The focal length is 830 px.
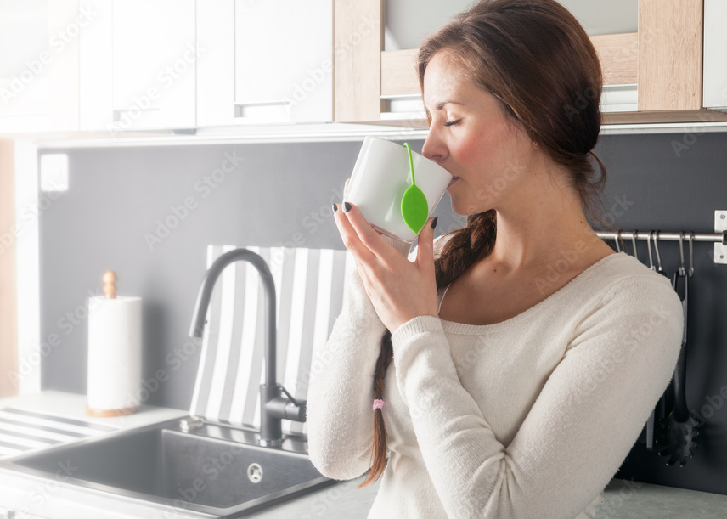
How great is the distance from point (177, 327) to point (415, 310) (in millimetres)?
1477

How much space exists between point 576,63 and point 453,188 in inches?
8.4

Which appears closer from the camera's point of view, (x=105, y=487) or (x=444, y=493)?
(x=444, y=493)

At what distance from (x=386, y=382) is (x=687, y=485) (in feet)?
2.82

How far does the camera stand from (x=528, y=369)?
97 centimetres

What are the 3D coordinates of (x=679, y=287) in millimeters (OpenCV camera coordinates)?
(602, 54, 1583)

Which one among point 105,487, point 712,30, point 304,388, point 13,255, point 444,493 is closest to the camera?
point 444,493

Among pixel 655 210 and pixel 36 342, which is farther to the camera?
pixel 36 342

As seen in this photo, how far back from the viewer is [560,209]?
1.08 metres

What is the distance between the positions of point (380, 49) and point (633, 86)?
1.49 feet

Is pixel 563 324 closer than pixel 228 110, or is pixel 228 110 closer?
pixel 563 324

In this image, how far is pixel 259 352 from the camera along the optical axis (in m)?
2.15

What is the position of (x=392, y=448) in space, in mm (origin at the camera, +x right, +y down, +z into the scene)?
(37, 240, 1063)

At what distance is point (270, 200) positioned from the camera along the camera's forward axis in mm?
2149

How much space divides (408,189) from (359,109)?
0.54 metres

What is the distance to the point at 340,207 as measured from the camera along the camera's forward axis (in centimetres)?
105

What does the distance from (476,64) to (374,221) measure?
229 millimetres

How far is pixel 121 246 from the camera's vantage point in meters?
2.44

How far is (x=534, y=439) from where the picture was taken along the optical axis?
87 centimetres

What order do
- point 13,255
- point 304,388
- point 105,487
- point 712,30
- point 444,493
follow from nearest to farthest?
point 444,493
point 712,30
point 105,487
point 304,388
point 13,255

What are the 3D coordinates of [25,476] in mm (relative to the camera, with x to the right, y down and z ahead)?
(-663, 424, 1652)

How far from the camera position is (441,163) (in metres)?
1.04

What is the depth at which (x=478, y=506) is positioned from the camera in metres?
0.87
